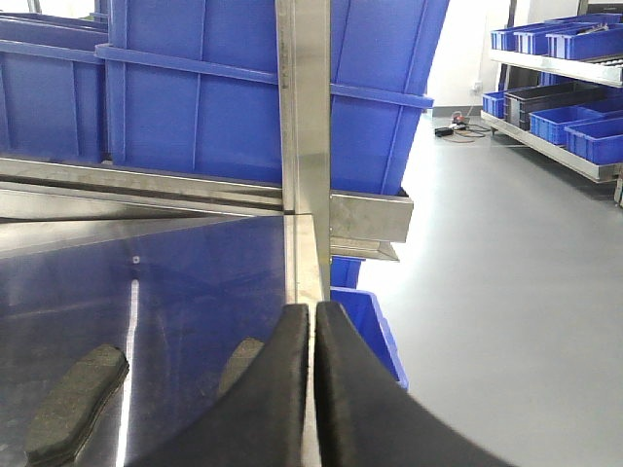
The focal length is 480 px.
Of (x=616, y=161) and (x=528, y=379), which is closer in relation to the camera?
(x=528, y=379)

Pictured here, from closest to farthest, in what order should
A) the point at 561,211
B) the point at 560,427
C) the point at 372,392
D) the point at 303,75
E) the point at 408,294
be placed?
the point at 372,392 < the point at 303,75 < the point at 560,427 < the point at 408,294 < the point at 561,211

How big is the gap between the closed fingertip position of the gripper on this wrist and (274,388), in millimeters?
43

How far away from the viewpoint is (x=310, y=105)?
1.967 ft

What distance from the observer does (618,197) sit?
2.97 metres

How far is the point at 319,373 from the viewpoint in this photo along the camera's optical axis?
103 millimetres

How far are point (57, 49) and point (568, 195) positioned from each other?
10.535 feet

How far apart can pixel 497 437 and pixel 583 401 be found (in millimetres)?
339

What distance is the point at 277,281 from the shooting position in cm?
48.3

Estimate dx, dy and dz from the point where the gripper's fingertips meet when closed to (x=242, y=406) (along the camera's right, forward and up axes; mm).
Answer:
(-10, -47, 1)

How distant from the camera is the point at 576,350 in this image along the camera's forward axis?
1.70m

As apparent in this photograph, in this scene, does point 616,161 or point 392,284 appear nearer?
point 392,284

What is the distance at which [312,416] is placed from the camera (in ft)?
1.04

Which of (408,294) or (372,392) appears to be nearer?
(372,392)

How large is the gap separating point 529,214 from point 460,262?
0.82 metres

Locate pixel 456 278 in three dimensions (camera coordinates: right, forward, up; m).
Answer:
(0.658, 2.178, -0.278)

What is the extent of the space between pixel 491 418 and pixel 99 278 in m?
1.30

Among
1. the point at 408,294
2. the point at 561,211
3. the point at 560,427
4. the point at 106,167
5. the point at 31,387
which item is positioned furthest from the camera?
the point at 561,211

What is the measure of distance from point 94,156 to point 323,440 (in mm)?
742

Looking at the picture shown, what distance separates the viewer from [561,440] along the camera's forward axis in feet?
4.40

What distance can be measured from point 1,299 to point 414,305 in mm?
1699

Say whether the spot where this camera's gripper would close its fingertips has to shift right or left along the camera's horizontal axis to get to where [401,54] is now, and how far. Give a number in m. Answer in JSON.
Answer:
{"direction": "right", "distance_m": 0.127}

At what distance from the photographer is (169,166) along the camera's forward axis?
2.348 ft

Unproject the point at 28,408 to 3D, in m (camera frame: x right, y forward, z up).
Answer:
(-0.190, 0.326, -0.129)

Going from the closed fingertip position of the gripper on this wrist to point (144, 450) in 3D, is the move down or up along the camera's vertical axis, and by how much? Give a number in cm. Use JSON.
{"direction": "down", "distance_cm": 11.2}

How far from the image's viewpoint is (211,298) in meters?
0.46

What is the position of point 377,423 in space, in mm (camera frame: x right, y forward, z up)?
(9, 68, -29)
